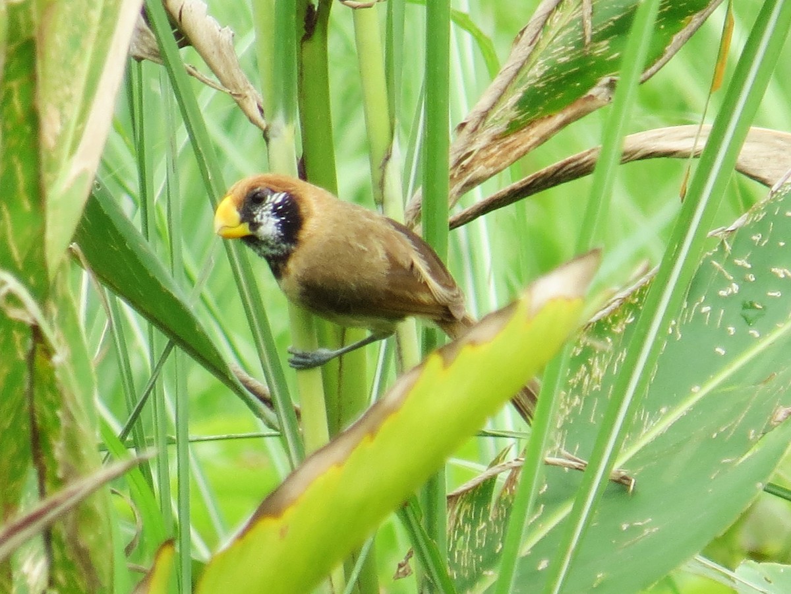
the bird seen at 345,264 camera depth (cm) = 66.6
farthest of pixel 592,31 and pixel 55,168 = pixel 592,31
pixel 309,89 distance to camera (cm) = 44.9
